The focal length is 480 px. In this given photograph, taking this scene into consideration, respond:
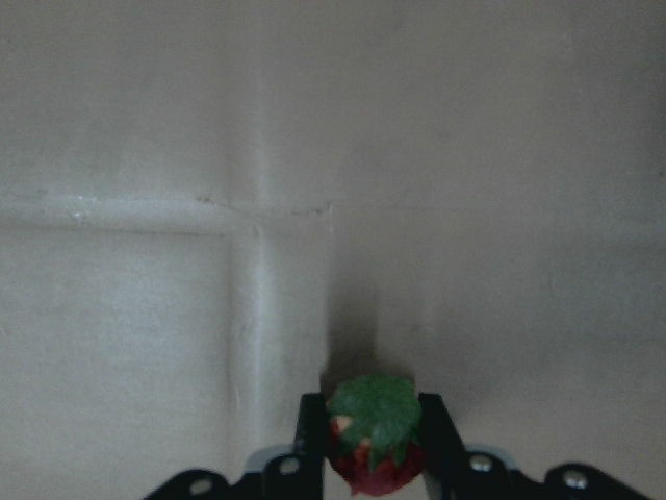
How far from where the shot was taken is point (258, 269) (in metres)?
0.15

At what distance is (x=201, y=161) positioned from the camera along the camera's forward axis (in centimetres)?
14.6

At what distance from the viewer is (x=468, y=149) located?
14.3 centimetres

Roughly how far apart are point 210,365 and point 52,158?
0.265 feet

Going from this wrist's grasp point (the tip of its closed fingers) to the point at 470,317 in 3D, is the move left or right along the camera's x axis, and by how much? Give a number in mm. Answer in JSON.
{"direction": "right", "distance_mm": 31}

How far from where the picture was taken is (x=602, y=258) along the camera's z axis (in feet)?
0.48

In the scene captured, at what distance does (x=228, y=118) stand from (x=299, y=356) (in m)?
0.08

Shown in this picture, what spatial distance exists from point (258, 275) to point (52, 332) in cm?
7.2

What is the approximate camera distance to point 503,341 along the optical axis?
0.15 metres

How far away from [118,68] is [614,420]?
191 mm

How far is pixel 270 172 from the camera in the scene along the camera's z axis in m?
0.15

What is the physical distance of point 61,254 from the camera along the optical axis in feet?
0.50

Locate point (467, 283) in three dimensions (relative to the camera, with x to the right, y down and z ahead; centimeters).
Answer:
(4.0, 1.2, 15.1)

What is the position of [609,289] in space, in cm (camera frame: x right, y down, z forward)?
(8.4, 1.3, 15.0)

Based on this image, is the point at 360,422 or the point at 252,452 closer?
the point at 360,422

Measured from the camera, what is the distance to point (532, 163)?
143 mm

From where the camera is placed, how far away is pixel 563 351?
0.15m

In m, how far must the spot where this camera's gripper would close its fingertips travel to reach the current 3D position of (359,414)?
0.03

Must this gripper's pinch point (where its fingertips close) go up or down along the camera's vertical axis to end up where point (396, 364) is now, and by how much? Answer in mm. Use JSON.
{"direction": "up", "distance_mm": 22}

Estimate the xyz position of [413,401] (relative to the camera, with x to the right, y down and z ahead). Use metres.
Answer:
(0.022, 0.046, 0.143)

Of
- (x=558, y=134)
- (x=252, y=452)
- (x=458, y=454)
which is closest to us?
(x=458, y=454)

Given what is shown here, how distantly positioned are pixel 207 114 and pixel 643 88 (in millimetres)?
127

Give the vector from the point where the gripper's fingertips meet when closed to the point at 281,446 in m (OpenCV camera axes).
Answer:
(-0.030, 0.008, 0.004)

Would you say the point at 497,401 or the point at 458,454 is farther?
the point at 497,401

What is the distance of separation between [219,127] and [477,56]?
0.256ft

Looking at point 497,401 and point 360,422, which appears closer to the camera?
point 360,422

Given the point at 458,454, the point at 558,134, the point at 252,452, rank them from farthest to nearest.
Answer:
1. the point at 252,452
2. the point at 558,134
3. the point at 458,454
